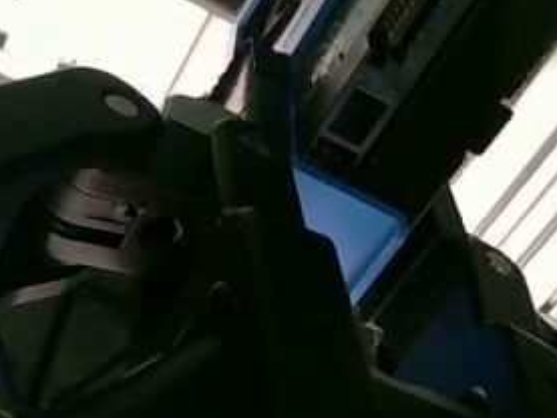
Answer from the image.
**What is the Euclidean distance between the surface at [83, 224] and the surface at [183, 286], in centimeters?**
I get 1.6 cm.

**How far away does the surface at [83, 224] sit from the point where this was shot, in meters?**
The surface at [83, 224] sits about 0.107 m away.

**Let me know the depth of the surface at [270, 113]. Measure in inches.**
Around 5.0 in.

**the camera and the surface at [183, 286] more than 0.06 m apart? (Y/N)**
Y

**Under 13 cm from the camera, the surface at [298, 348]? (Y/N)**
Y

